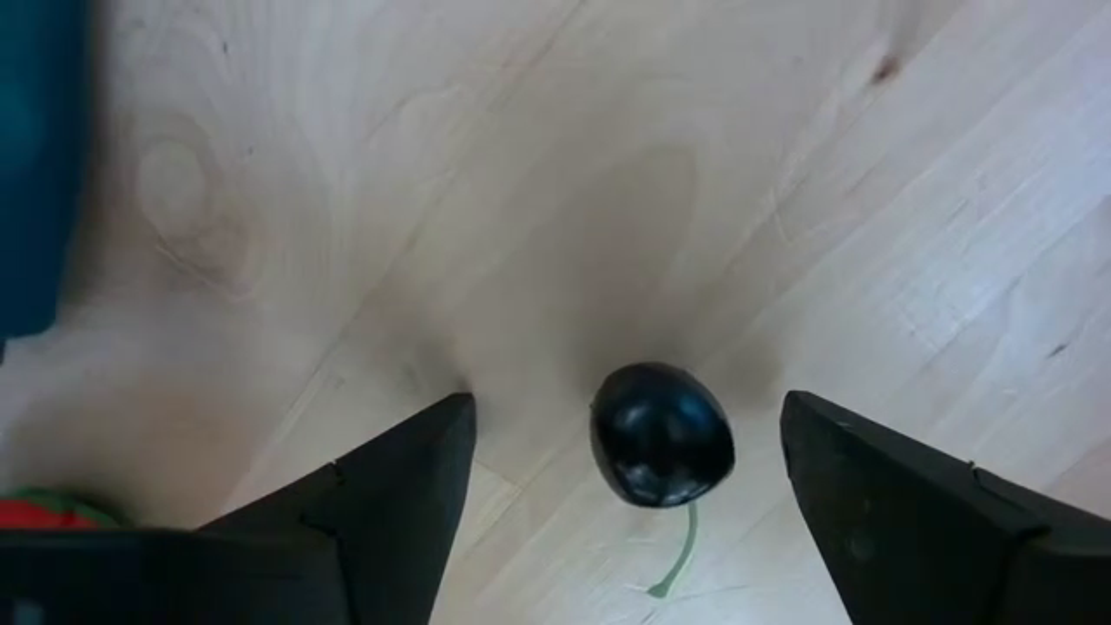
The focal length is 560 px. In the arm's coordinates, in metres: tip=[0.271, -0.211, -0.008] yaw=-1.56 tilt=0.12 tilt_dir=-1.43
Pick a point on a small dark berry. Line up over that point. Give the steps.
Small dark berry: pixel (660, 436)
Where the gripper would land: (612, 416)
Error right in the picture: about 0.005 m
Error up in the picture: about 0.003 m
Picture right, in the arm's axes = (cos(yaw), sin(yaw)) = (cos(-1.56), sin(-1.56)) = (0.011, -1.000)
Picture up, in the arm's axes = (-sin(yaw), cos(yaw)) = (1.000, 0.011)
Move = error right * picture right + error up * picture up = 0.005 * (0.011, -1.000) + 0.003 * (1.000, 0.011) = (0.003, -0.005) m
New position = tip + move = (0.271, -0.211) + (0.003, -0.005) = (0.274, -0.216) m
Distance to move = sqrt(0.003^2 + (-0.005)^2) = 0.006 m
Lined up to begin with (within 0.02 m)? 0.006 < 0.02, so yes
